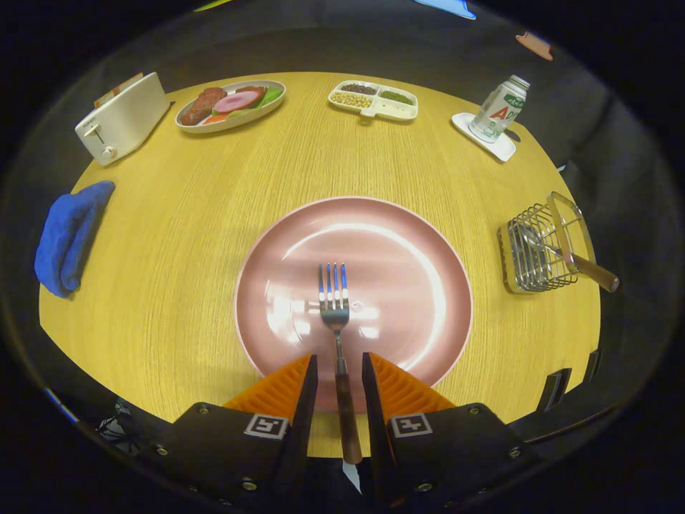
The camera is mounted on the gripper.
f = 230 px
> Which is the closer of the two, the tray at (374, 100) or the fork at (334, 306)?
the fork
> Which is the closer of the two, the food dish at (231, 105) or the holder at (534, 249)?
the holder
> Which is the closer of the two, the table at (181, 228) or the spot at (528, 172)?
the table at (181, 228)
> Which is the closer of the two, the spot at (403, 216) or the spot at (221, 419)?
the spot at (221, 419)
> Which is the closer of the two, the spot at (288, 379) or the spot at (179, 323)?
the spot at (288, 379)
> Which is the closer of the two, the plate at (409, 235) or the spot at (328, 124)?
the plate at (409, 235)
> So how far is the fork at (334, 306) from the spot at (221, 419)?
0.13 metres
> Tell me the distance from the viewpoint to the spot at (324, 238).
0.21 metres
